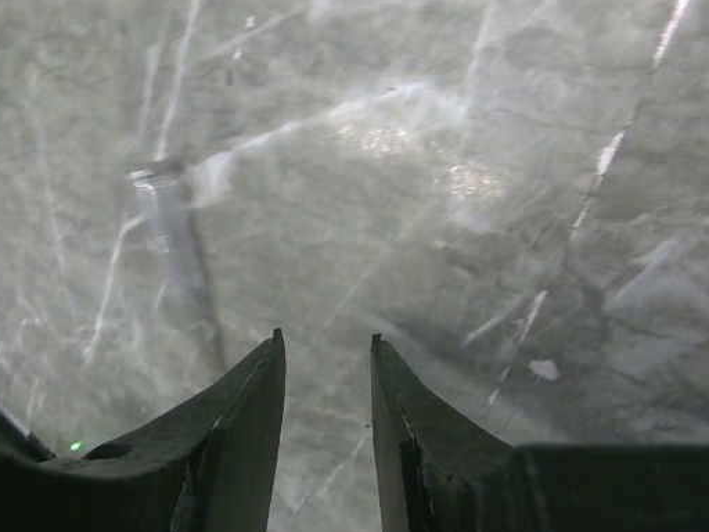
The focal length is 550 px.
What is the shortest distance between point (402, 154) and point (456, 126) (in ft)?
0.055

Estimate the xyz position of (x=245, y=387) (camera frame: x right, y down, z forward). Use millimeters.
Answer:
(-21, 23, 103)

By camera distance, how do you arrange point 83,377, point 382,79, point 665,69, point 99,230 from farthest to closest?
point 83,377, point 99,230, point 382,79, point 665,69

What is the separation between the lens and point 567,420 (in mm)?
143

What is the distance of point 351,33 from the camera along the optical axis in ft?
0.465

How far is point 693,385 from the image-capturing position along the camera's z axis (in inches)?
4.85

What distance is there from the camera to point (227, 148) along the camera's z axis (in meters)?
0.179

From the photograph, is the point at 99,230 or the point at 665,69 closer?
the point at 665,69

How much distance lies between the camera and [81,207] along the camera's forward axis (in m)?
0.241

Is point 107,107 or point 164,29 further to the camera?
point 107,107

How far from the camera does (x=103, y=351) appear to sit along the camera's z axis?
276 mm

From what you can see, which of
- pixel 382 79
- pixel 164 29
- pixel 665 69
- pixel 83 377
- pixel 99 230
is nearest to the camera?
pixel 665 69

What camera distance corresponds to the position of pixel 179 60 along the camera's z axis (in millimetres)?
178

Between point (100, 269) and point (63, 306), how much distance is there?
0.181 feet

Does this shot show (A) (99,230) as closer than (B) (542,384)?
No

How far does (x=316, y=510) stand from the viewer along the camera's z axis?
21.9 cm

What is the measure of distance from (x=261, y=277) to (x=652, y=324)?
12.2 cm

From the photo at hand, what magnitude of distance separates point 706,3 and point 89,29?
7.58 inches

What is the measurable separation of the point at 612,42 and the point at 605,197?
0.104 ft

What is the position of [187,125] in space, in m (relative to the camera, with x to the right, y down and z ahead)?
(-0.057, -0.048, 0.186)

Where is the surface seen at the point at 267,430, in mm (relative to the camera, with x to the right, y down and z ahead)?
(-18, 34, 112)

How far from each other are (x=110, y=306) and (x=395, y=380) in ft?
0.635

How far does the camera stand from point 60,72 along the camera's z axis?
0.712 feet
